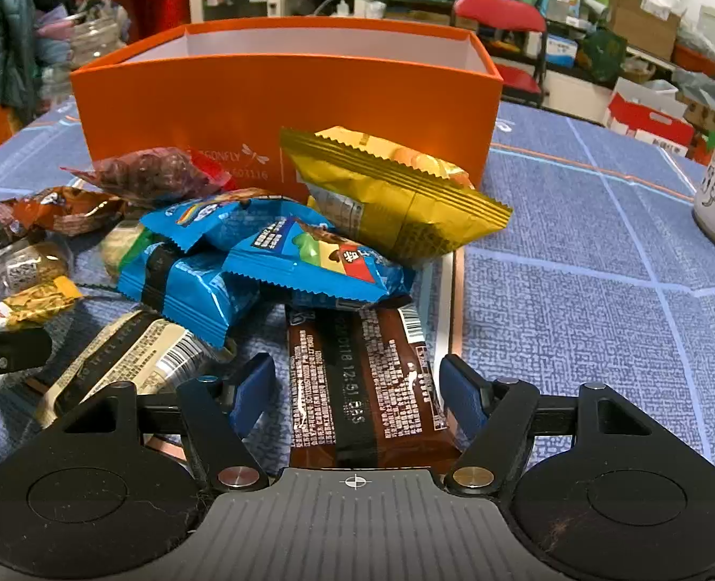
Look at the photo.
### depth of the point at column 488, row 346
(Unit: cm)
The point at column 488, row 346 lies at roughly 18.6 cm from the camera.

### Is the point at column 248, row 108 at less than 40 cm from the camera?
Yes

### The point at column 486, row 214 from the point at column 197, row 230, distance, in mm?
The distance separating the point at column 486, row 214 and the point at column 197, row 230 is roughly 120 mm.

